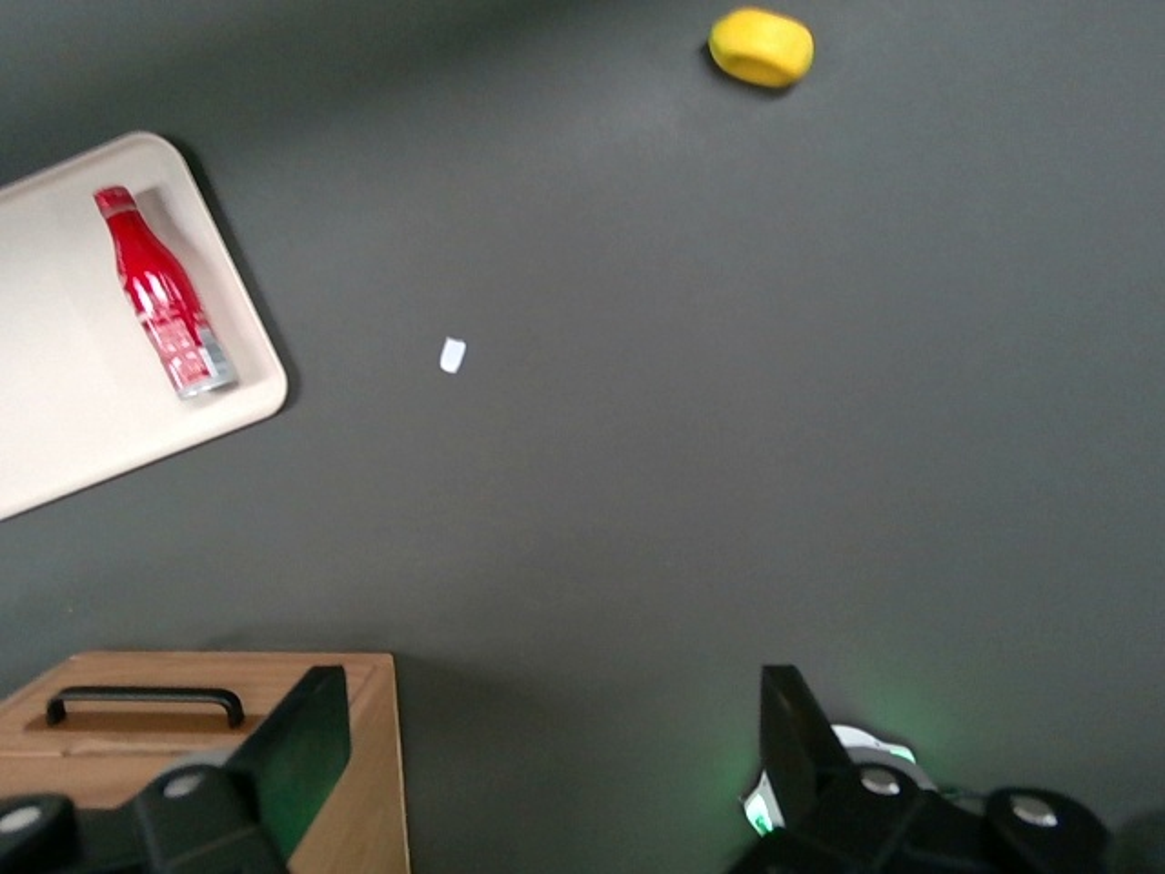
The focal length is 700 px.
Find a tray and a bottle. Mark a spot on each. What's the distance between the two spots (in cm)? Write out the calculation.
Tray: pixel (91, 408), depth ~ 67.3 cm
Bottle: pixel (159, 290), depth ~ 61.3 cm
Gap across the image ~ 14.5 cm
Depth gap = 67.3 - 61.3 = 6.0 cm
Distance = sqrt(gap across the image**2 + depth gap**2) = sqrt(14.5**2 + 6.0**2) = 15.7 cm
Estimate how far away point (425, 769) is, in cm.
76.2
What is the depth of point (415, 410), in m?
0.67
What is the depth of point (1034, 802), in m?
0.09
